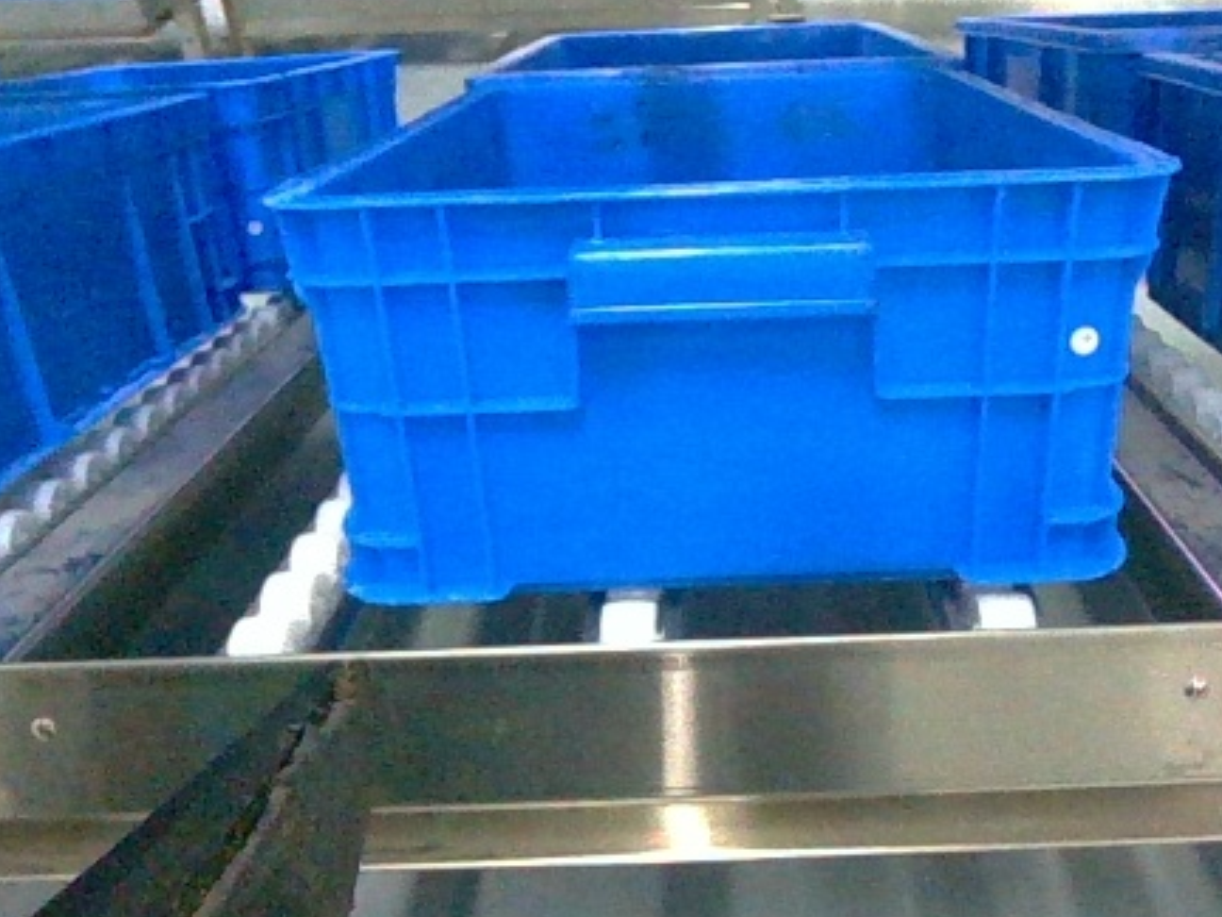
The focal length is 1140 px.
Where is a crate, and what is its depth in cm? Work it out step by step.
Location: (657, 338)
Edge pixels: (320, 341), (1131, 314)
Span in the image = √((1131 − 320)² + (341 − 314)²) = 811 px
Real span ≈ 29.4 cm
Depth = focal length × real span ÷ span in the image = 1140 × 29.4 ÷ 811 = 41.3 cm
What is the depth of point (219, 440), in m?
0.60
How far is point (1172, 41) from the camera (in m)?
0.84
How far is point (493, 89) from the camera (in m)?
0.76
